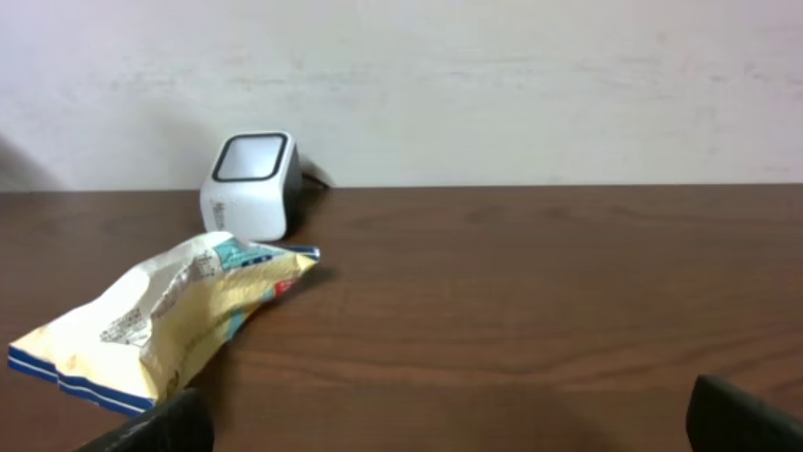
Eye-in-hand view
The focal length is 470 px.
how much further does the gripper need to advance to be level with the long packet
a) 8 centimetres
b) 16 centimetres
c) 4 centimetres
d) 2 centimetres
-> b
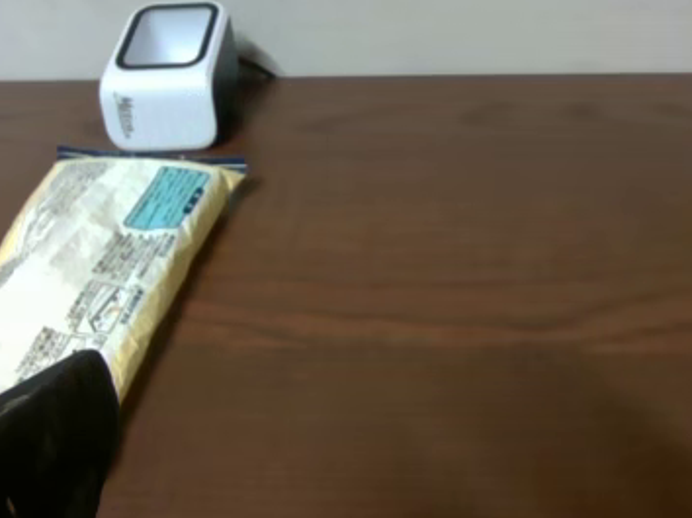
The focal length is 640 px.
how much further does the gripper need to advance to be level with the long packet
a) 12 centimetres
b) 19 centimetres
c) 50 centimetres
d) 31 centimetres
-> b
